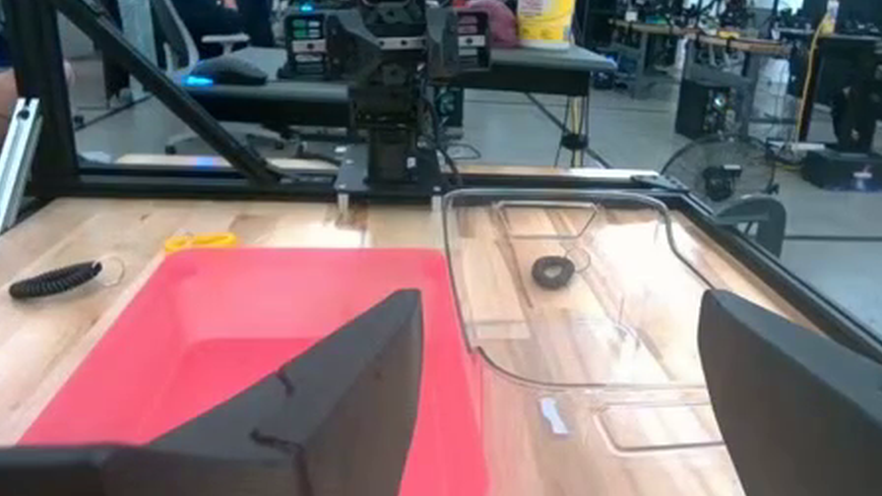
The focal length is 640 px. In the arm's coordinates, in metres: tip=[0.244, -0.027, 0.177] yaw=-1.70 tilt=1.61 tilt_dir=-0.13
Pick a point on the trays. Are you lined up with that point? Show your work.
Trays: pixel (237, 351)
Where the gripper would land if it went straight down: below the picture
Gap right in the picture ≈ -0.178 m
Gap up in the picture ≈ 0.284 m
Picture right, in the arm's axes = (cos(yaw), sin(yaw)) = (cos(-1.70), sin(-1.70)) = (-0.129, -0.992)
Picture up, in the arm's axes = (-sin(yaw), cos(yaw)) = (0.992, -0.129)
Move = gap right * picture right + gap up * picture up = -0.178 * (-0.129, -0.992) + 0.284 * (0.992, -0.129) = (0.305, 0.140) m
Goal = tip + move = (0.244, -0.027) + (0.305, 0.140) = (0.549, 0.113) m
Distance to move = sqrt(0.305^2 + 0.140^2) = 0.336 m
Lined up (within 0.02 m)? 0.336 >= 0.02, so no
